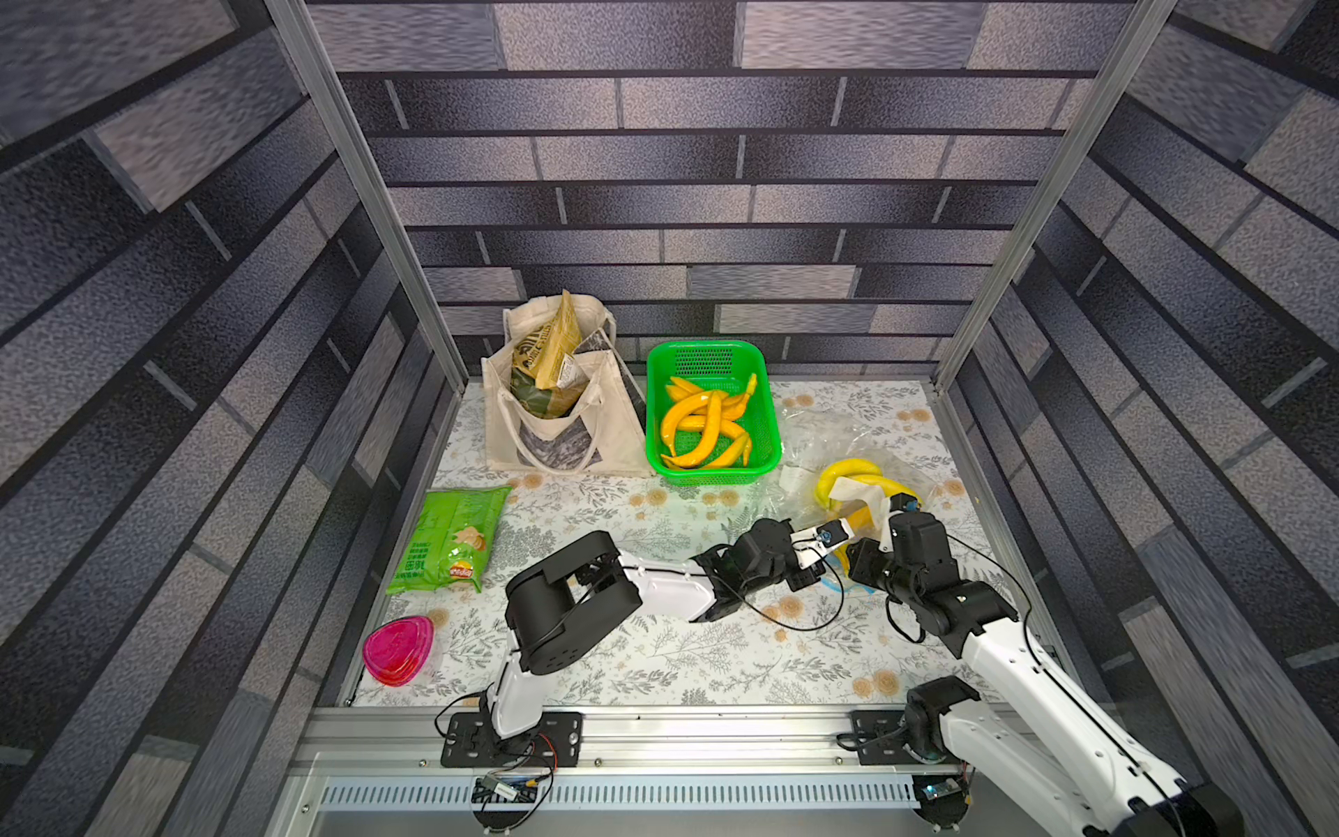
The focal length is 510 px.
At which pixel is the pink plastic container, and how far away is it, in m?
(396, 650), 0.740 m
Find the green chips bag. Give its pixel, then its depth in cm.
(452, 534), 90.4 cm
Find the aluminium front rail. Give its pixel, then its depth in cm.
(787, 780), 72.7 cm
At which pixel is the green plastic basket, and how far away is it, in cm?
(720, 366), 121.5 cm
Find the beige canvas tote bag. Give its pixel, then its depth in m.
(601, 431), 0.920 m
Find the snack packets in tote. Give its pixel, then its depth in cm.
(540, 351), 95.2 cm
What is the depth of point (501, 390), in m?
0.821
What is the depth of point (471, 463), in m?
1.085
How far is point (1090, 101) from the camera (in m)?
0.791
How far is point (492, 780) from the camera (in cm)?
72.3
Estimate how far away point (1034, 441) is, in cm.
95.6
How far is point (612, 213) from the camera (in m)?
0.958
